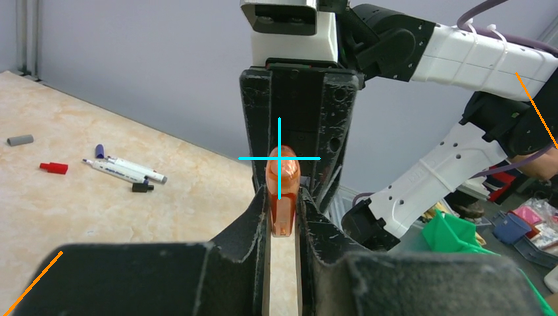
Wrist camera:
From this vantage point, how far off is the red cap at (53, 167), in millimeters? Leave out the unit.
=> 436
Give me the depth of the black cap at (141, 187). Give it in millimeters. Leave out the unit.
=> 484
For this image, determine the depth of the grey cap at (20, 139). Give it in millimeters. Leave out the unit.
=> 453
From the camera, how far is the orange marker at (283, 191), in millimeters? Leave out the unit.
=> 123
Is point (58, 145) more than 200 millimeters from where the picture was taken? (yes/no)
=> yes
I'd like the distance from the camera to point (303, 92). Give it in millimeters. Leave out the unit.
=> 185
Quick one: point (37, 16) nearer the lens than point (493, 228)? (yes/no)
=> yes
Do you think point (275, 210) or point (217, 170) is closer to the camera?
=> point (275, 210)
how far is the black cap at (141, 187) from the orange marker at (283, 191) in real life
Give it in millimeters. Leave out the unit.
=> 436
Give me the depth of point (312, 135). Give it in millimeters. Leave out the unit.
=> 192
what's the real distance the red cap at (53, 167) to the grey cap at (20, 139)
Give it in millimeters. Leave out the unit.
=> 83
